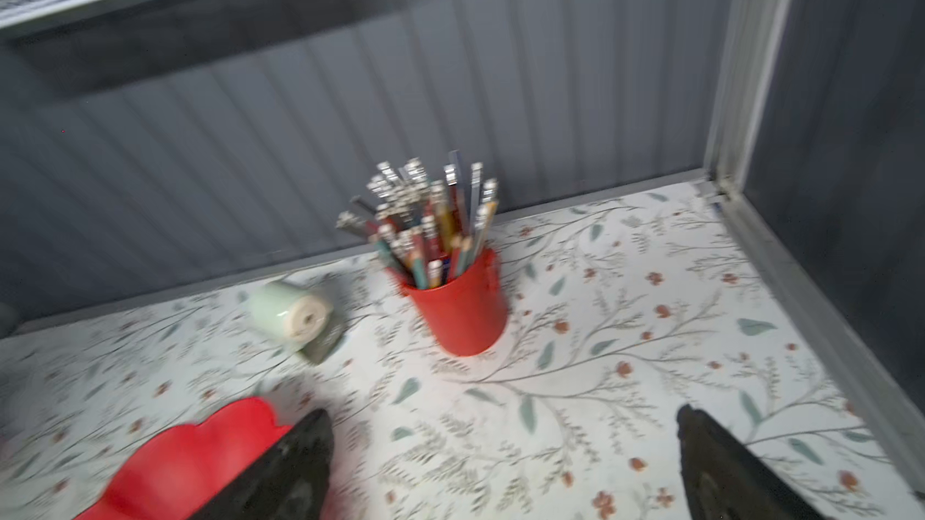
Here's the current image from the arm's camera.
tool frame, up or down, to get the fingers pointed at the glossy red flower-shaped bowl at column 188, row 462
Down
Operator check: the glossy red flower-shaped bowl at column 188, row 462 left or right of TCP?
Left
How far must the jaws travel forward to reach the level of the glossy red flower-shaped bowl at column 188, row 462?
16.0 cm
